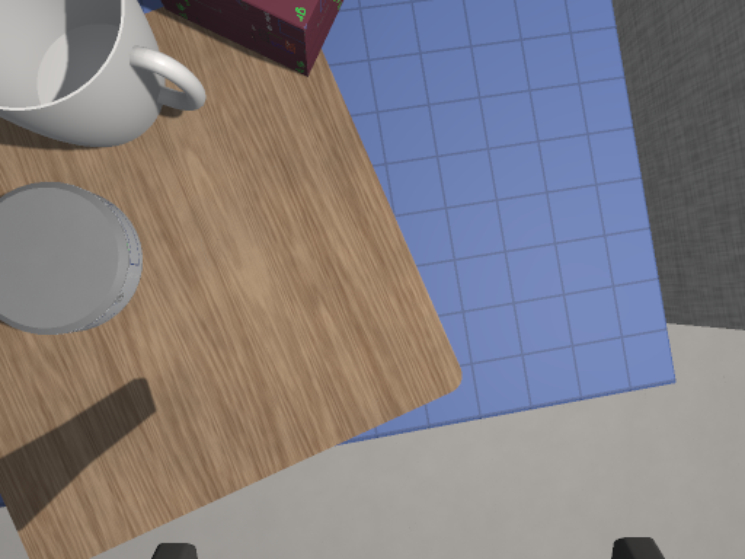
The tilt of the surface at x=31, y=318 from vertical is 89 degrees.
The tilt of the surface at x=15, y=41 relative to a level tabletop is 82 degrees.
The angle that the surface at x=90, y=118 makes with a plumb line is 2 degrees.
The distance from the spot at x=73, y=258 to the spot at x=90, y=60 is 126 mm.
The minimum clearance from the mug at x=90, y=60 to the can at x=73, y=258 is 22 mm.
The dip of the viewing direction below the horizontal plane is 85 degrees.
